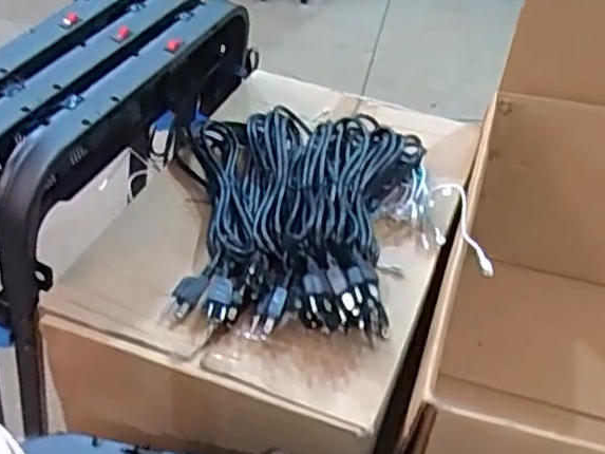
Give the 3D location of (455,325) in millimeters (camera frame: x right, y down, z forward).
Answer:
(206, 133, 971)

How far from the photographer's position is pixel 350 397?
0.64 m

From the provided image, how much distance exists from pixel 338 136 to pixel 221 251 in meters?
0.23

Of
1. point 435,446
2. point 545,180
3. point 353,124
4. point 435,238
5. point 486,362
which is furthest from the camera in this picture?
point 545,180

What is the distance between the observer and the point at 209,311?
2.285 feet

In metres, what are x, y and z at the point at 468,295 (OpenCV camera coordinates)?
(0.233, 0.096, 1.016)

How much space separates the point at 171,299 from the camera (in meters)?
0.72

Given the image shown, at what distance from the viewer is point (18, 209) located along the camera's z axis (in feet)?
2.21

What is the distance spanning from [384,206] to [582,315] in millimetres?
446

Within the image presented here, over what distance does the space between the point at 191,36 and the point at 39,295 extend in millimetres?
347

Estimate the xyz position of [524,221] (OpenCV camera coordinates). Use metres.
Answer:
(0.340, -0.009, 1.110)

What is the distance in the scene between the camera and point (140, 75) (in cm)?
79.3

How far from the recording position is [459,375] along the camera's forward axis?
95.5 cm

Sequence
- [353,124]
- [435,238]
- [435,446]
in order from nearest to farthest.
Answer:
[435,446], [435,238], [353,124]

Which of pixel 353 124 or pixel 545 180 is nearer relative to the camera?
pixel 353 124

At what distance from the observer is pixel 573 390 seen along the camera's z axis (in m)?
0.96

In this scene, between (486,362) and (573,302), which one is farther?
(573,302)

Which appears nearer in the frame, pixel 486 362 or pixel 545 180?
pixel 486 362

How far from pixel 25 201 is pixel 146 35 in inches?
10.79

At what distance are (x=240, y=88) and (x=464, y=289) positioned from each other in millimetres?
422

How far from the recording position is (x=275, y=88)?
1.05 metres

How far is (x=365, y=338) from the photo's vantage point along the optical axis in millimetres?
687

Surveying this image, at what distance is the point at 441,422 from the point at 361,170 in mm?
334
